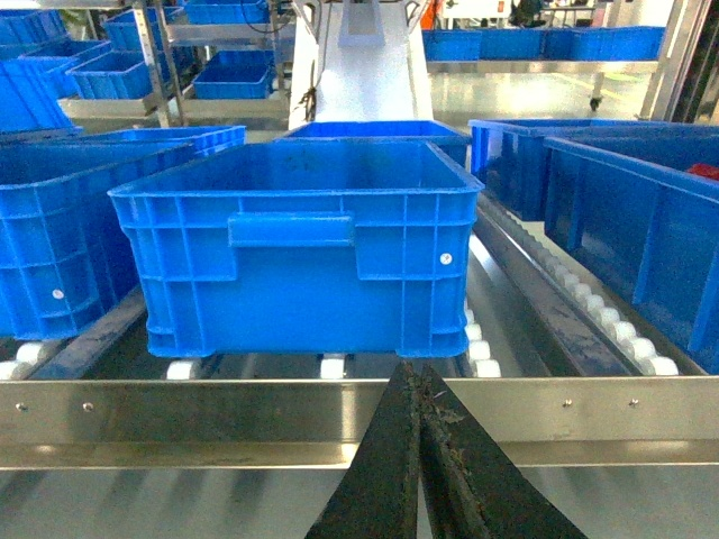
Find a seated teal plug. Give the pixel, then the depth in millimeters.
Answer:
Not in this picture.
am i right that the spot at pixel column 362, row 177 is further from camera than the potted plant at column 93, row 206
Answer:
Can't see any potted plant.
